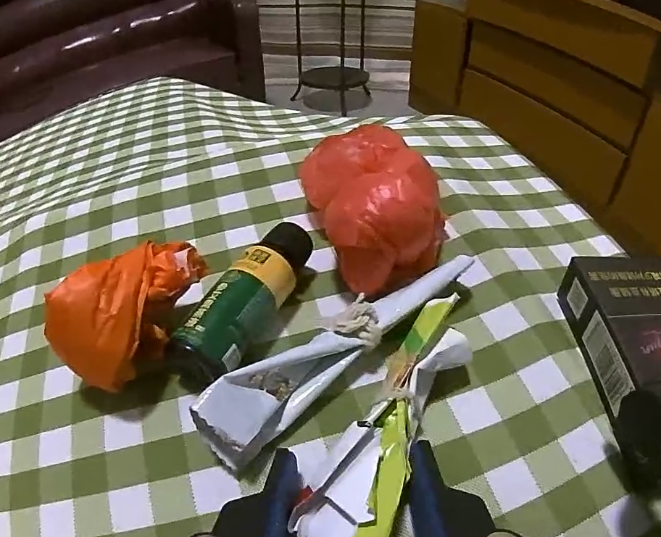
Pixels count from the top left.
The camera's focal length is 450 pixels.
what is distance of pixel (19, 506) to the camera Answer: 108 mm
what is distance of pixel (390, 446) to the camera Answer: 107 mm
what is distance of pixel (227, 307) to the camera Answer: 141 mm
